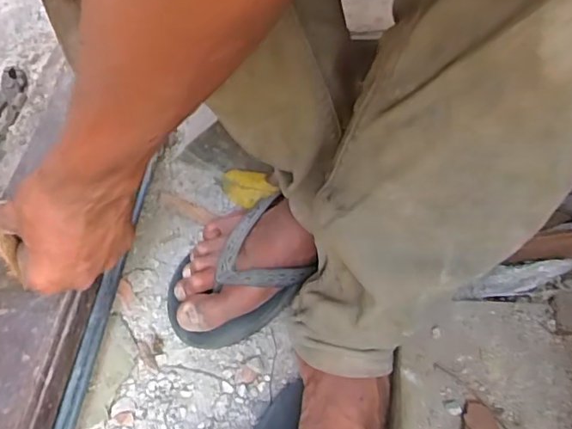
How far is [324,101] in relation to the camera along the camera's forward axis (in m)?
0.347

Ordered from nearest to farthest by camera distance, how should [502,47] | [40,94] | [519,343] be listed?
1. [502,47]
2. [519,343]
3. [40,94]

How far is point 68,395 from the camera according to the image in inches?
17.58

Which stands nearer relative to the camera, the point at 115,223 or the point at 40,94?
the point at 115,223

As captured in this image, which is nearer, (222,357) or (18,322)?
(18,322)

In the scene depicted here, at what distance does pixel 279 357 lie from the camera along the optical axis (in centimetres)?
50.0

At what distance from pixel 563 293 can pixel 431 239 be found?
184mm

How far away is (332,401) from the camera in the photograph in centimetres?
38.2

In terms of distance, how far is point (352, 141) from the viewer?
0.981ft

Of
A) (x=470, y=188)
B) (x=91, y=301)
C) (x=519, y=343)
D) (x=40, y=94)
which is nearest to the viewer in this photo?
(x=470, y=188)

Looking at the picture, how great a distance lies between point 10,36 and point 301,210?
1.792 feet

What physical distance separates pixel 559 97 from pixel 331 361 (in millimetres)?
252

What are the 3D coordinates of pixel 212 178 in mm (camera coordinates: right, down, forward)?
(-83, -41, 621)

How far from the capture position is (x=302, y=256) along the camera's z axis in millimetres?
496

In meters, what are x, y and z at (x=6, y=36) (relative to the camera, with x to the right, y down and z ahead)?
(-0.390, -0.248, 0.766)

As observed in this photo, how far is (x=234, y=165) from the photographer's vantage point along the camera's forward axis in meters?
0.618

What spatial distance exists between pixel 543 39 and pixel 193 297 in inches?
15.14

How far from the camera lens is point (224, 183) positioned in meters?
0.612

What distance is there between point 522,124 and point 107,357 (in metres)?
0.404

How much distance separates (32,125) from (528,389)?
55.0 centimetres

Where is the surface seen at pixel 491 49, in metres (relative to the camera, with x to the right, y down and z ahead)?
(0.080, -0.064, 0.214)

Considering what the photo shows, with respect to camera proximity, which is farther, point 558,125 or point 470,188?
point 470,188

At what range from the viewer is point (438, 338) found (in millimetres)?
413
